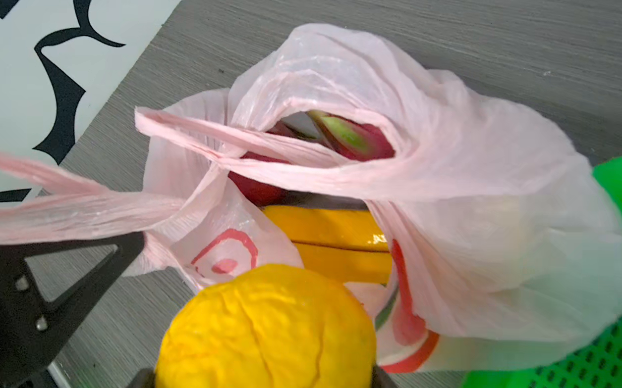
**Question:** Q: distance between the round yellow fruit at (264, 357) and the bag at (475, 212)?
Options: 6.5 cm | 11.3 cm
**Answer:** 11.3 cm

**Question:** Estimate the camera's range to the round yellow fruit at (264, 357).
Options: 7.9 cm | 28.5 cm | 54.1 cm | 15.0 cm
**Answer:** 7.9 cm

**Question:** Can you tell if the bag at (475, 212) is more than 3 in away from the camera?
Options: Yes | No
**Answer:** Yes

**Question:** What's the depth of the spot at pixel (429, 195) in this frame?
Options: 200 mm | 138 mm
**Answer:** 138 mm

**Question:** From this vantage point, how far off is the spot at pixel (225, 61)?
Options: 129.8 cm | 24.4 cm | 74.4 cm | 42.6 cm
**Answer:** 42.6 cm

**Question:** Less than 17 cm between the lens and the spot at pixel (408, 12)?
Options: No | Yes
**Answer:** No

